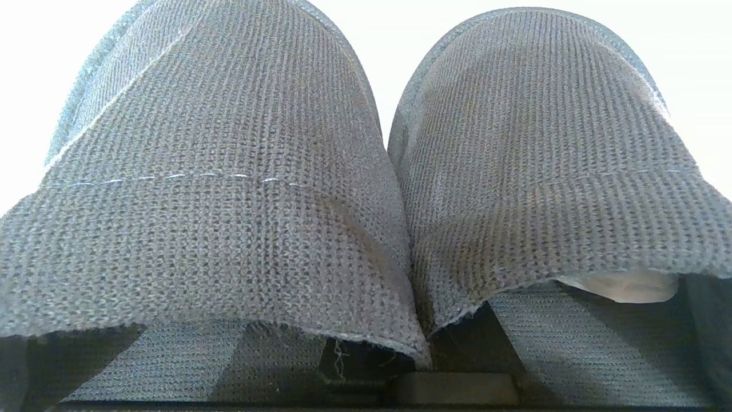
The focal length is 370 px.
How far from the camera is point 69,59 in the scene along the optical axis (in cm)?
45.2

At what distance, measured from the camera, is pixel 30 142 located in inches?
18.72

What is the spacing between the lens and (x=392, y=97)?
454 mm

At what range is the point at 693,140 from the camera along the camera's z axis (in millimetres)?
472
